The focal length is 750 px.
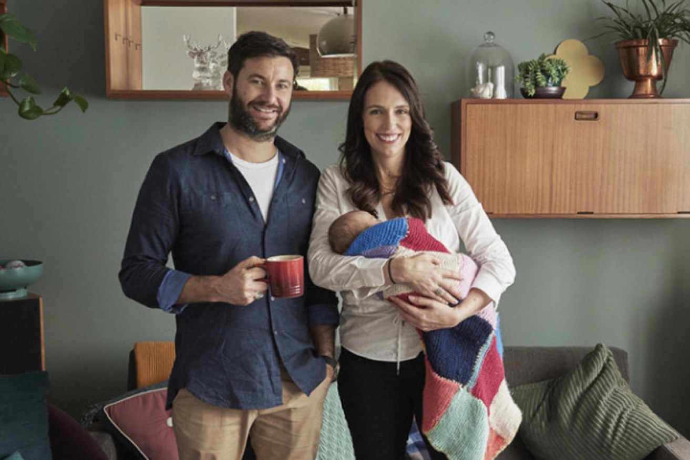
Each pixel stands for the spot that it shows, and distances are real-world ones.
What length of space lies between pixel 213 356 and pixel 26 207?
176 cm

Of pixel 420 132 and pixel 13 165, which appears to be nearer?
pixel 420 132

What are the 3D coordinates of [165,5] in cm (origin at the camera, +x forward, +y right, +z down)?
(318, -76, -95)

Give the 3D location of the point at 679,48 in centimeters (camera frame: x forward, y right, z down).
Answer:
(326, 145, -79)

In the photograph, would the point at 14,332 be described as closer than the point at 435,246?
No

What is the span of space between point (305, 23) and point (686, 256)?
1978 mm

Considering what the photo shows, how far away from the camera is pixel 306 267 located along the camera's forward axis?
6.48 ft

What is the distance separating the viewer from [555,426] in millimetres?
2775

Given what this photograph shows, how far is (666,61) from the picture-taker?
309 cm

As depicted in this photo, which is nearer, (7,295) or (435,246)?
(435,246)

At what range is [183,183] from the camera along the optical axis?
1843 mm

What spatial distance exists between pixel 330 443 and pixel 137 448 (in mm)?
685

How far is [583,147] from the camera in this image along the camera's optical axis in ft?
9.93

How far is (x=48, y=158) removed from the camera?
10.5 ft

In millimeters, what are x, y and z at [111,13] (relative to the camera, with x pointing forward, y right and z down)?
(2896, -901, -833)

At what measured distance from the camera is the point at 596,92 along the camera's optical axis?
3258mm

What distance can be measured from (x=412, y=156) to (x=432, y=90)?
1.30m

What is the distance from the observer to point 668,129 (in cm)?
302

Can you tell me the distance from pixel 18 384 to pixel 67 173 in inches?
46.1

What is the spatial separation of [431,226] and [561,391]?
1225 mm

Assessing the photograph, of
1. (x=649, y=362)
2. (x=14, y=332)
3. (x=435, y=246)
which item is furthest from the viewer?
(x=649, y=362)

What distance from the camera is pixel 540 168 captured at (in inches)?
119

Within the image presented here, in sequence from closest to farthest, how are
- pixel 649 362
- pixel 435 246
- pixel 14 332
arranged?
pixel 435 246, pixel 14 332, pixel 649 362
